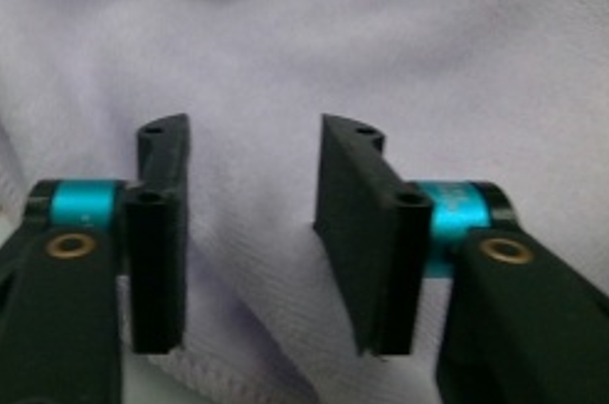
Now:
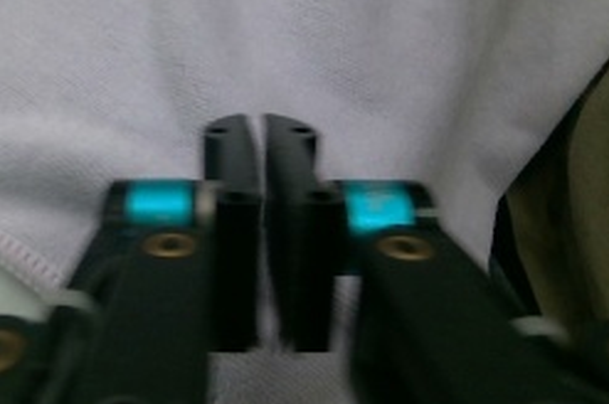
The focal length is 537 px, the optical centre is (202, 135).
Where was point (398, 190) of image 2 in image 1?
on the gripper
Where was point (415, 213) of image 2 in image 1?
on the gripper
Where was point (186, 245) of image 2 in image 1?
on the gripper
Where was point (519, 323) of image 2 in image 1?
on the gripper
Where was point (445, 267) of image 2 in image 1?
on the gripper
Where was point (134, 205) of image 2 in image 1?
on the gripper
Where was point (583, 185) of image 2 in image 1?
out of view
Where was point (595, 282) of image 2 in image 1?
out of view
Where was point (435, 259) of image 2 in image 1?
on the gripper
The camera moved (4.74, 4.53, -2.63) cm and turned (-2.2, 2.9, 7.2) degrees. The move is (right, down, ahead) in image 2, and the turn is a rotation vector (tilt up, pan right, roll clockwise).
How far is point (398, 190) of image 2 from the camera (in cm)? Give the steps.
Match in image 1: it moves with the camera, so can't triangulate
Estimated depth ~ 8.2 cm
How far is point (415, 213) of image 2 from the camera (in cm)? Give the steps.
Match in image 1: it moves with the camera, so can't triangulate
Estimated depth ~ 7.9 cm
